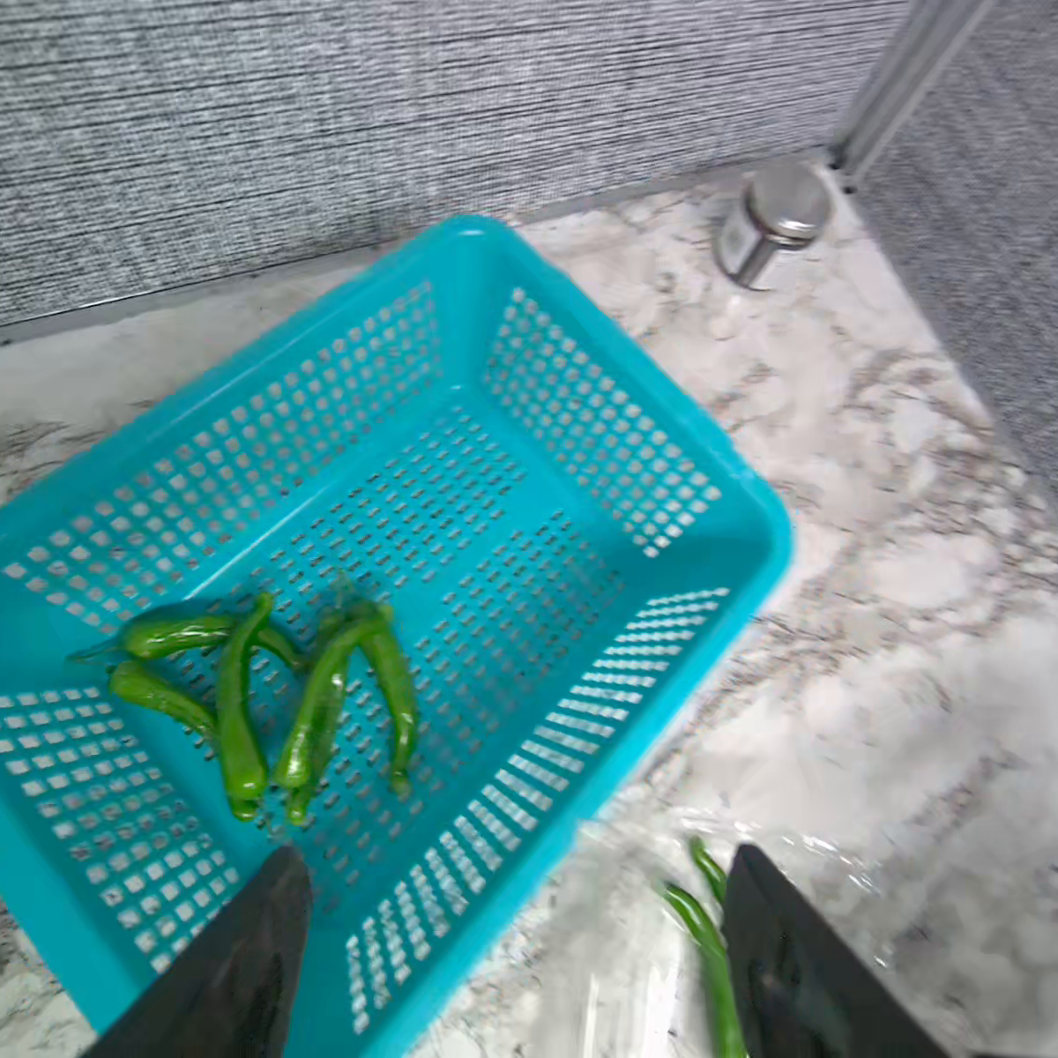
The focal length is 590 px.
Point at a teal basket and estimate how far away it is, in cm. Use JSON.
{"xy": [447, 446], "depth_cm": 40.5}
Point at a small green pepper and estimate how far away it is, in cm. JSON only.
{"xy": [142, 689], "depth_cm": 30.8}
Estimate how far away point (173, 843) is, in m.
0.278
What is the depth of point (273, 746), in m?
0.331
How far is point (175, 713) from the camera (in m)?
0.315
